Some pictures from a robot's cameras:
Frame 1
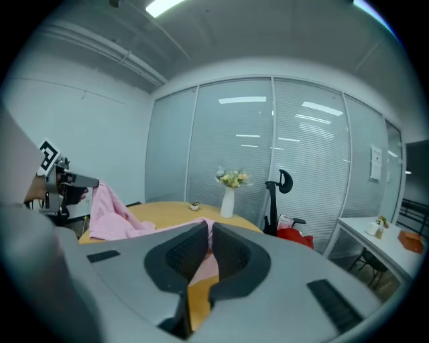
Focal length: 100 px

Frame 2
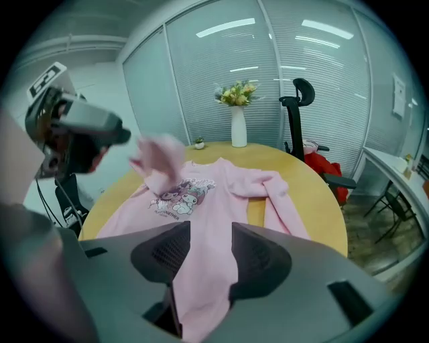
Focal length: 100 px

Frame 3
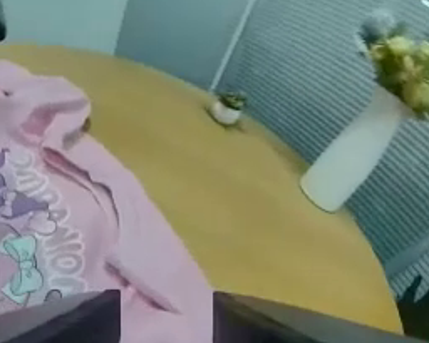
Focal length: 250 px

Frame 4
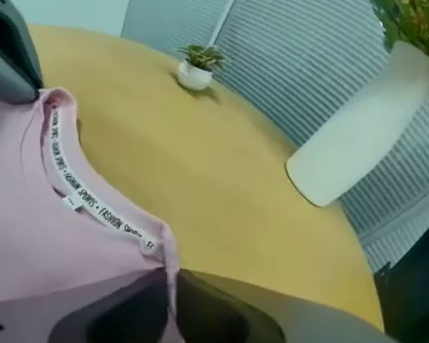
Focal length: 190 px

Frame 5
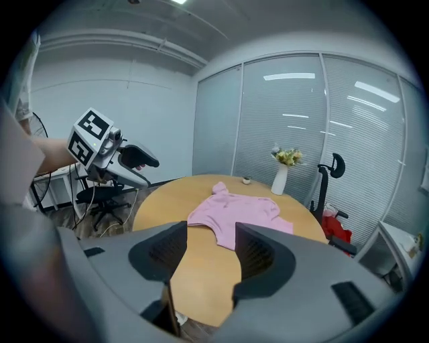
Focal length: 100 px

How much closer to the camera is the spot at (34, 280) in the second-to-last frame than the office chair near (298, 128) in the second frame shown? 32.5 cm
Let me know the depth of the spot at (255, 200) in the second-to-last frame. 19.9 cm
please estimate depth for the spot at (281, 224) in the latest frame 35.9 cm
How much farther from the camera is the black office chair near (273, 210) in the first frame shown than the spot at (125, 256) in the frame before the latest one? 49.3 cm
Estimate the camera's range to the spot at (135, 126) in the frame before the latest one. 18.3 cm
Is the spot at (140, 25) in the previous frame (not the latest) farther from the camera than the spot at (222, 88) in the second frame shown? Yes
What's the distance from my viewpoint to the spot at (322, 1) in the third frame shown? 82.9 cm
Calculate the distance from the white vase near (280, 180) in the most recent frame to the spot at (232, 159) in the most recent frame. 91.8 cm
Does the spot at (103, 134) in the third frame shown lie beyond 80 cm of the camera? No
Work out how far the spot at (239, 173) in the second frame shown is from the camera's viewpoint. 32.5 cm
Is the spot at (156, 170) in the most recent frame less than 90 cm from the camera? No
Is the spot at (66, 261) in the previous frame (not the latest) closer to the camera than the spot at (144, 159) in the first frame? Yes
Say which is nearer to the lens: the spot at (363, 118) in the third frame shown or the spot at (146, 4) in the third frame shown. The spot at (363, 118) in the third frame shown
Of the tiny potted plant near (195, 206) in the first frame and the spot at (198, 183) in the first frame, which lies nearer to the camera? The tiny potted plant near (195, 206) in the first frame
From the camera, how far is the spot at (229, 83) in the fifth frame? 126.7 cm
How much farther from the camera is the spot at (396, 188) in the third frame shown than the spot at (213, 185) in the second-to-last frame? 61.4 cm
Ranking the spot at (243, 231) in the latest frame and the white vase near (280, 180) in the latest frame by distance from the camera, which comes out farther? The white vase near (280, 180) in the latest frame
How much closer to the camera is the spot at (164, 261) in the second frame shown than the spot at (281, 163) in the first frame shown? 90.9 cm
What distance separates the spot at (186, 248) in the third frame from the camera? 25.7 cm
